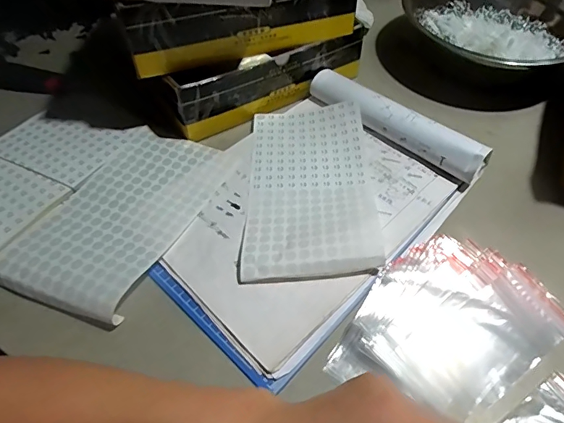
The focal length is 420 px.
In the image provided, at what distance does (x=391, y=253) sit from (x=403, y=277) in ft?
0.090

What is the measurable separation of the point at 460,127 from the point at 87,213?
0.420 meters

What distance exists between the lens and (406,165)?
441 millimetres

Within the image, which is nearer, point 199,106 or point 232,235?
point 232,235

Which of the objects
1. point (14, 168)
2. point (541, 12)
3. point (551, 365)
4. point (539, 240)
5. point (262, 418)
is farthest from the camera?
point (541, 12)

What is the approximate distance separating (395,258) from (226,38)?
0.890 feet

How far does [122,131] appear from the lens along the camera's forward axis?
478 millimetres

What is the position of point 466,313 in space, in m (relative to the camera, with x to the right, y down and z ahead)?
(0.152, 0.084, 0.342)

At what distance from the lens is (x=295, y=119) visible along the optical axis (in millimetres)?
488

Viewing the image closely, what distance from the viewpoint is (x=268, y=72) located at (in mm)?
465

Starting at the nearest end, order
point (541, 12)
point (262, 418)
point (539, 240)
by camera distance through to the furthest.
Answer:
point (262, 418), point (539, 240), point (541, 12)

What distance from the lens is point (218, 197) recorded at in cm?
42.8

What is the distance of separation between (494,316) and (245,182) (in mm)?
260

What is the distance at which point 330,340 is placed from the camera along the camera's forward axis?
0.342 meters

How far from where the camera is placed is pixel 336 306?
0.354 metres

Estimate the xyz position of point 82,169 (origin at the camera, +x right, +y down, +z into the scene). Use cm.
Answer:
(-20.2, -4.3, 44.5)

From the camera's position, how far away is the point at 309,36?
0.462 m

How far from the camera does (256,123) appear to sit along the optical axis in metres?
0.488

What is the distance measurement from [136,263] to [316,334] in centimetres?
16.2

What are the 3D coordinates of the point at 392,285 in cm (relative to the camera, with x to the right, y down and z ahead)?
(9.5, 6.3, 35.9)

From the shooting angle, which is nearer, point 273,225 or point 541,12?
point 273,225

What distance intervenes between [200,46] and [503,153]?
1.144 feet

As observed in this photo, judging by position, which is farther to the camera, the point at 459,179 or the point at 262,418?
the point at 459,179
